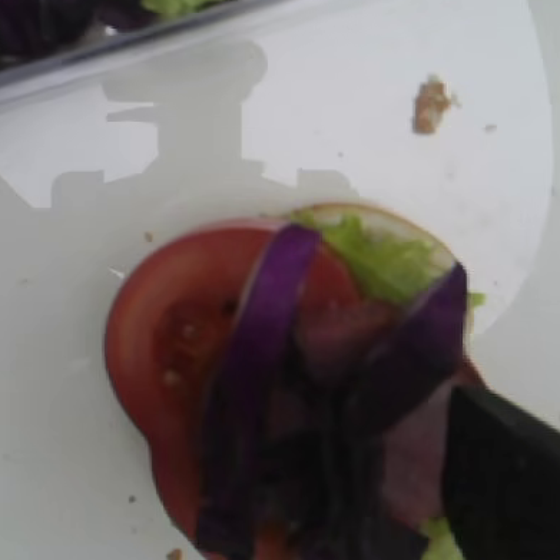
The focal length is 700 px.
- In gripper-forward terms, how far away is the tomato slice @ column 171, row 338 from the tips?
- 41 millimeters along the approach axis.
